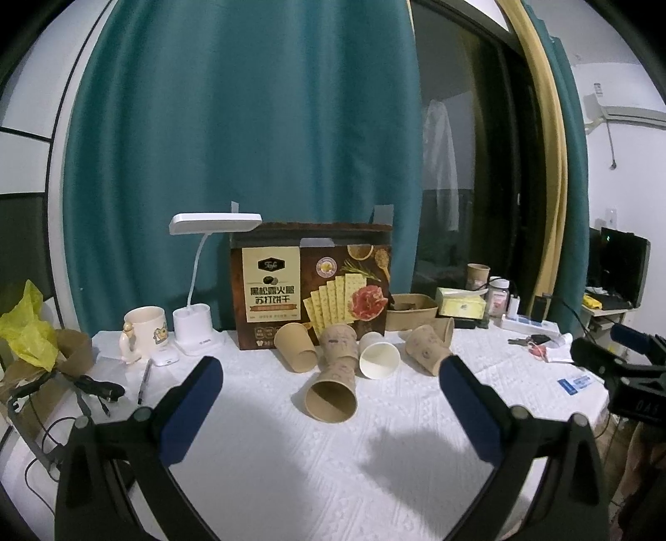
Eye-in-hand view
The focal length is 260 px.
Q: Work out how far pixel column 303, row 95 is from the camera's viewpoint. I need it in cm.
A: 48.2 cm
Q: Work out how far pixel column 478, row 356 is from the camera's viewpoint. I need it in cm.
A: 47.9 cm
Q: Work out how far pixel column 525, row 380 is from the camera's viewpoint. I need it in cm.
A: 37.0 cm
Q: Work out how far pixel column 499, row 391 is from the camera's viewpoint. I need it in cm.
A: 35.8 cm
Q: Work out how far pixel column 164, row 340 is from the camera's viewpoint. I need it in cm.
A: 44.6 cm
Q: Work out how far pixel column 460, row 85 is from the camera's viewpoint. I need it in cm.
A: 106.1 cm
